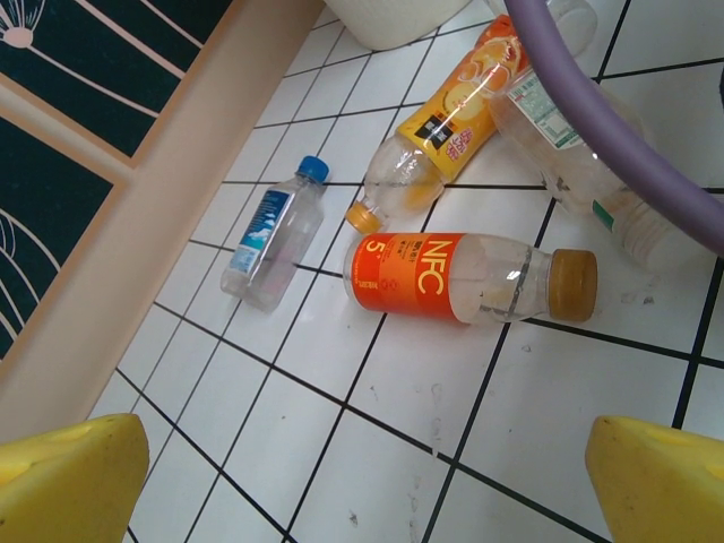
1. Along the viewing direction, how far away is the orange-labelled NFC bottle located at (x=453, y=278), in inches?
10.5in, roughly.
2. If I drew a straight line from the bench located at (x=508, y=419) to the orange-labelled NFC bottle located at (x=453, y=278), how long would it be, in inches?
I get 3.5in.
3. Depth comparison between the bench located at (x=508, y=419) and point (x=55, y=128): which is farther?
Looks like point (x=55, y=128).
